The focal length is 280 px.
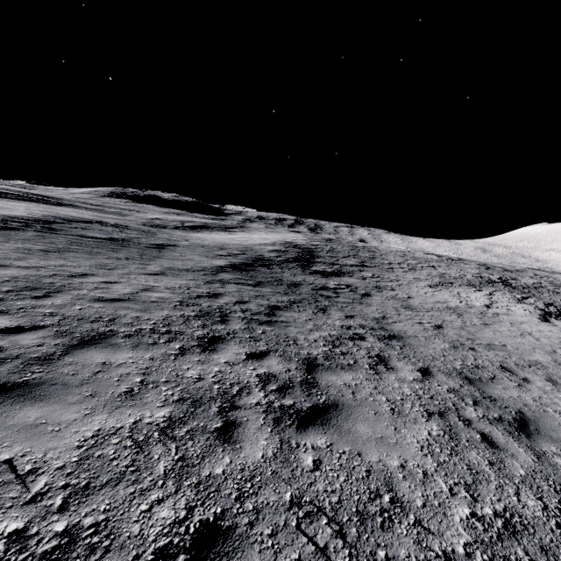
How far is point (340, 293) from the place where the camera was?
14875mm

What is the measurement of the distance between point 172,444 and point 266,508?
1.20 metres

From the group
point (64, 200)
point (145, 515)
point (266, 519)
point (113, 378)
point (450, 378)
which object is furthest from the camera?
point (64, 200)

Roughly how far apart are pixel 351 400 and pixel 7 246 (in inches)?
513

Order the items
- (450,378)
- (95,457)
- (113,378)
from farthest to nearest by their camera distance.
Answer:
(450,378) → (113,378) → (95,457)

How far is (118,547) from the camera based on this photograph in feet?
6.73

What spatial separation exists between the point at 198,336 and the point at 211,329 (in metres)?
0.59

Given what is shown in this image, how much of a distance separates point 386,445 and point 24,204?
33.6m

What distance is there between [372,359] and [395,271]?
1987 cm

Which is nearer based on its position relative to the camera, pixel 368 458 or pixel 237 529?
pixel 237 529

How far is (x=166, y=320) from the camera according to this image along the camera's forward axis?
6.59 meters

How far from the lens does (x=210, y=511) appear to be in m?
2.45

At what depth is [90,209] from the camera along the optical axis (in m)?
37.6

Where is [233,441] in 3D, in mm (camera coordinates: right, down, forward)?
(-551, 1891, 3297)

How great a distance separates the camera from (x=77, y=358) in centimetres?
427

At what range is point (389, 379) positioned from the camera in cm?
591

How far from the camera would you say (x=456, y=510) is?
118 inches

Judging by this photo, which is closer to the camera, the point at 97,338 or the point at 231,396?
the point at 231,396

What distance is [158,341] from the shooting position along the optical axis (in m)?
5.43

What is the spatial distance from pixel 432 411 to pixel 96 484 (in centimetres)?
500

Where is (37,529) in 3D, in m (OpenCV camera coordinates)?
(-1.78, 1.82, 2.06)

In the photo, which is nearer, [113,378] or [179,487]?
[179,487]

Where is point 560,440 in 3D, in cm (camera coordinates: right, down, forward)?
(490, 280, 491)
